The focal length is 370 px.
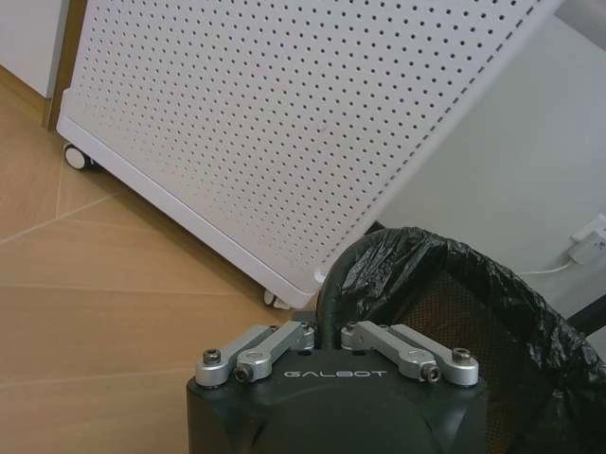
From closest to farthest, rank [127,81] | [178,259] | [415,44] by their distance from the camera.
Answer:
[415,44]
[127,81]
[178,259]

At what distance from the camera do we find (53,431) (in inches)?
16.08

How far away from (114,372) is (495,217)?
940 mm

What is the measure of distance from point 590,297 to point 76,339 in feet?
3.879

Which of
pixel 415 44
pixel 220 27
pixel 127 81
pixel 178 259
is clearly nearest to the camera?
pixel 415 44

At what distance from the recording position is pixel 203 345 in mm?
584

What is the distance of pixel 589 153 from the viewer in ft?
2.832

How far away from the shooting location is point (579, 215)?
923mm

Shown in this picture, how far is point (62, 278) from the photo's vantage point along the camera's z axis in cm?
53.7

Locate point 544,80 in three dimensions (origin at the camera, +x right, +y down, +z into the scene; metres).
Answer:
(0.543, -0.344, 0.835)

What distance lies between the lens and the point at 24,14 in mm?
620

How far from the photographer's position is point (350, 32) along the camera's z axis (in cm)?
45.1

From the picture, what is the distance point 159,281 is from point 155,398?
0.653ft

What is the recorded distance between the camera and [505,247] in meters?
1.015

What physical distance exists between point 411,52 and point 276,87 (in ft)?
0.590

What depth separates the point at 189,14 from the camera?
0.504m

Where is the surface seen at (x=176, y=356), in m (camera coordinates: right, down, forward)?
(-0.188, 0.181, 0.546)

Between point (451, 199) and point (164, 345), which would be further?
point (451, 199)

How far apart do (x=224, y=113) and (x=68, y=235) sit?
1.056 feet

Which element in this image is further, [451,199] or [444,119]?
[451,199]

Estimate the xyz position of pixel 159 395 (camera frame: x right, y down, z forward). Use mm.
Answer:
(-193, 218, 495)

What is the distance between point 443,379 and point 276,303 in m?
0.557

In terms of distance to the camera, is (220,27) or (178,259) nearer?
(220,27)
